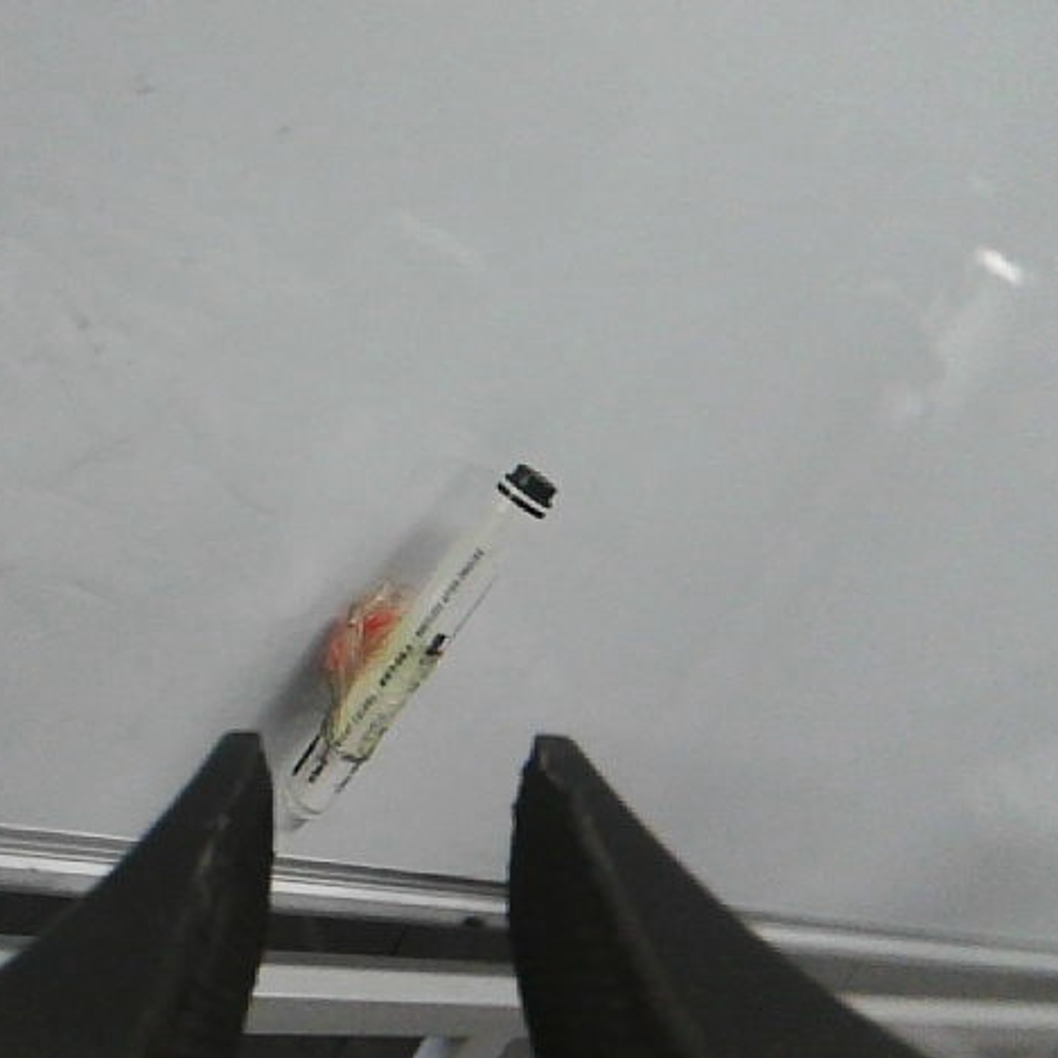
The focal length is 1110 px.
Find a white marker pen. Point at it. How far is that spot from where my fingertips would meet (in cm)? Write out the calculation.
Where the fingertips would meet: pixel (399, 812), depth ≈ 11.6 cm
White marker pen: pixel (359, 720), depth ≈ 31.0 cm
Forward = object depth − fingertip depth = 31.0 − 11.6 = 19.4 cm
Right of the fingertips ≈ -1.2 cm
Down from the fingertips ≈ 2.9 cm
Distance = √(forward² + right² + down²) = √(19.4² + (-1.2)² + 2.9²) = 19.7 cm
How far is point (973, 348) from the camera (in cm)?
34.5
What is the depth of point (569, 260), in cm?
28.4
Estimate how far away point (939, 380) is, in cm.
34.7
